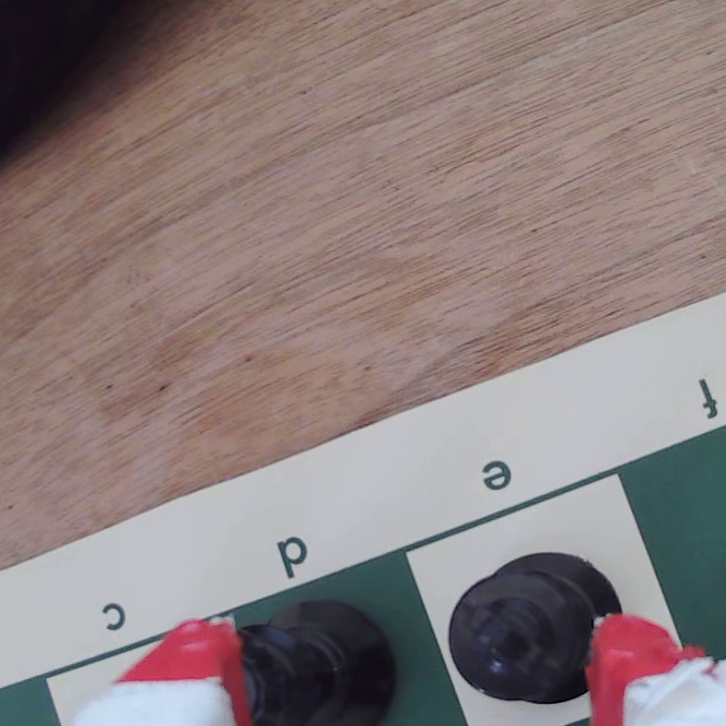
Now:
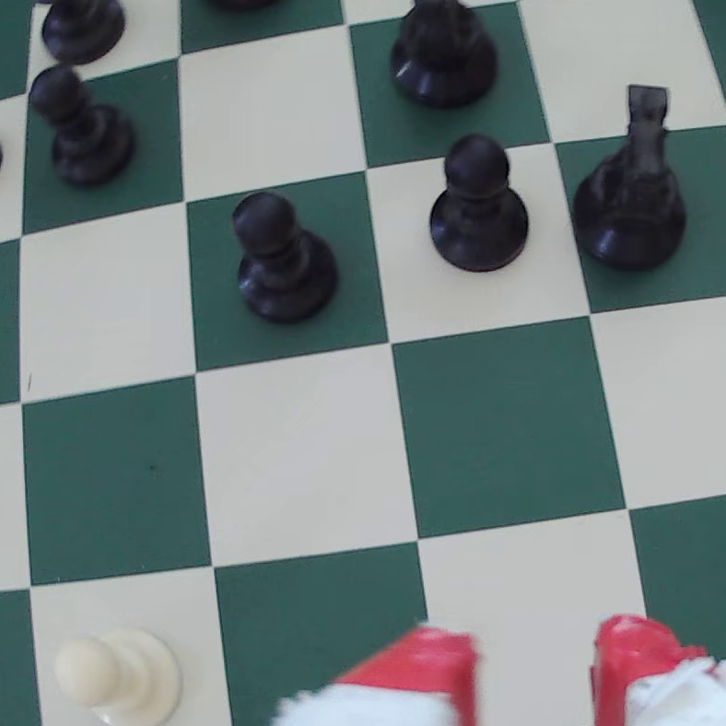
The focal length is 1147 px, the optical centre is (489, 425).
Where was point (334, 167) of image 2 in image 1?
out of view
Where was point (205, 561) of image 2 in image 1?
out of view
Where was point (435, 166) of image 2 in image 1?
out of view
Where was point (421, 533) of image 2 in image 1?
out of view
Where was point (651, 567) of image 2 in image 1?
out of view
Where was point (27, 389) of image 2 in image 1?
out of view
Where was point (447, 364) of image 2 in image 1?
out of view
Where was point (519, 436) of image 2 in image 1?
out of view
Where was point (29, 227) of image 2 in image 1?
out of view
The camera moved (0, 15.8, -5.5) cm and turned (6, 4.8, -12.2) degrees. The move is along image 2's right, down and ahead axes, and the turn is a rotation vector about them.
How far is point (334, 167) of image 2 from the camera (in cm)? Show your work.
In image 1: out of view, so can't triangulate
Depth by eye ≈ 22.3 cm
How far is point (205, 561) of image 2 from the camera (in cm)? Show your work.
In image 1: out of view, so can't triangulate
Depth by eye ≈ 20.1 cm
